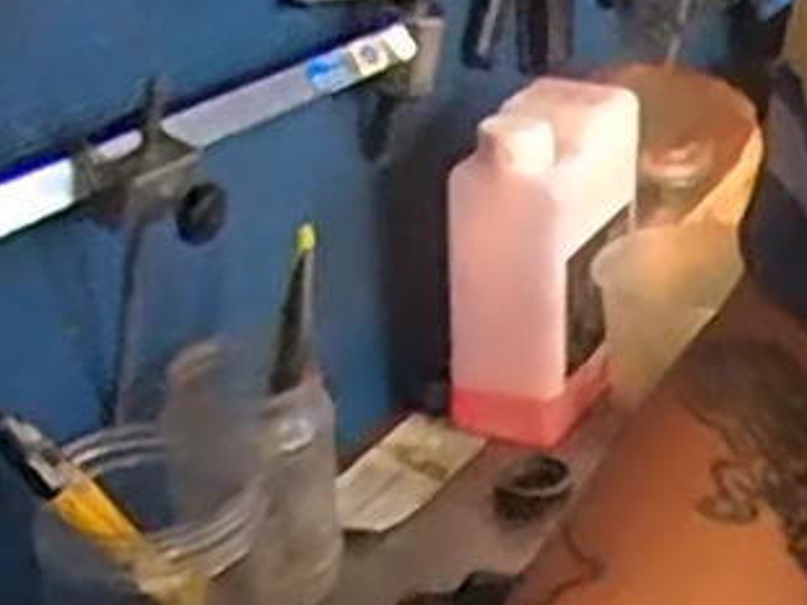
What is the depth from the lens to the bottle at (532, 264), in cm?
90.1
